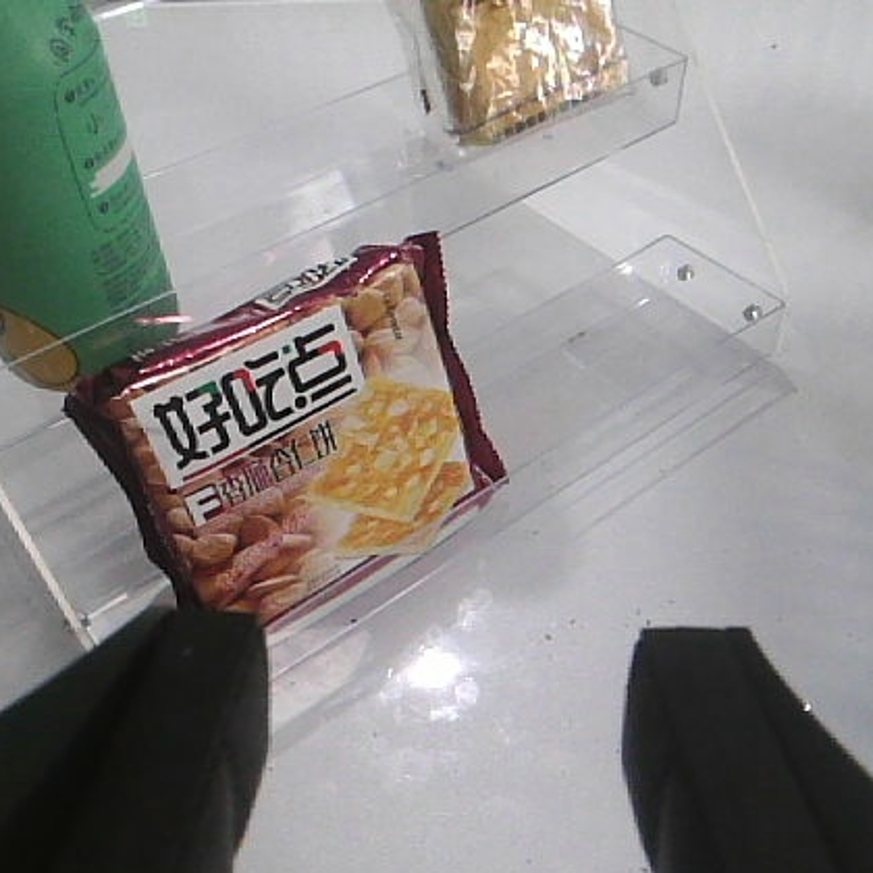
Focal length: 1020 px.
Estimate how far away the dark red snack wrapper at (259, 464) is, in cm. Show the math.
True span ≈ 13.5 cm
Edges: (140, 524), (462, 364)
Span in pixels = √((462 - 140)² + (524 - 364)²) = 360 px
Depth = focal length · true span / span in pixels = 1020 · 13.5 / 360 = 38.2 cm
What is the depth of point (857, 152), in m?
0.640
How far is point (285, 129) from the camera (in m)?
0.690
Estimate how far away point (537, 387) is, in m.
0.503
